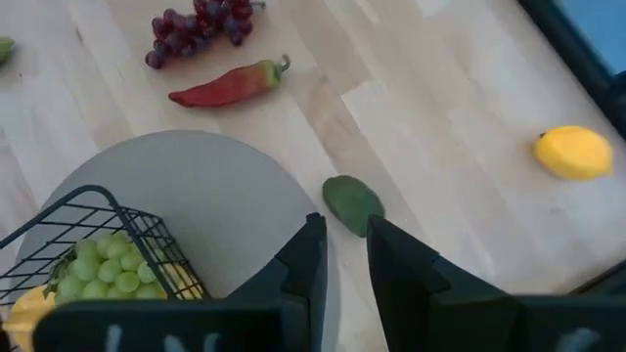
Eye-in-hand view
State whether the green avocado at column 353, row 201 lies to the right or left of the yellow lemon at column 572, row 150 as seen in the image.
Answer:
left
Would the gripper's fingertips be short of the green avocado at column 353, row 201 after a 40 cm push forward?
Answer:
nope
